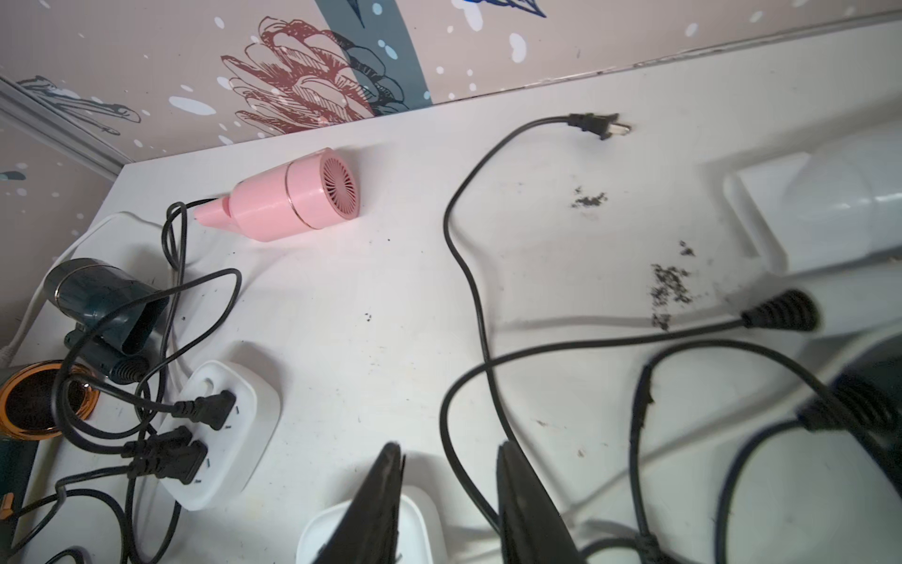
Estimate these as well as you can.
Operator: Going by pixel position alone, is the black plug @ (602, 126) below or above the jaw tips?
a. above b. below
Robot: a
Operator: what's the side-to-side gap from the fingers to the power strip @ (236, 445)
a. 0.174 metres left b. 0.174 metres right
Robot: a
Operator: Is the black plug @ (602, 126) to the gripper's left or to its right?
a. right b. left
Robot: a
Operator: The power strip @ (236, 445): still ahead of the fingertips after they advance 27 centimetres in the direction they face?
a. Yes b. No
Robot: b
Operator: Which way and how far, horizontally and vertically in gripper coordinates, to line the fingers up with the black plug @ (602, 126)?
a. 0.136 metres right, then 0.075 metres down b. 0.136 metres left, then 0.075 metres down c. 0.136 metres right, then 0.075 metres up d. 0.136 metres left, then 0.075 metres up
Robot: c
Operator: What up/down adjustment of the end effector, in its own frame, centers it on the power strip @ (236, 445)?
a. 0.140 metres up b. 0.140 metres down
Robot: b
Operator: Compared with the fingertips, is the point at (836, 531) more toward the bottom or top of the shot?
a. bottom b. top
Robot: a
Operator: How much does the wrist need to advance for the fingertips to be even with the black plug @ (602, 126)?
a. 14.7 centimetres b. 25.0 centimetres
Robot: b
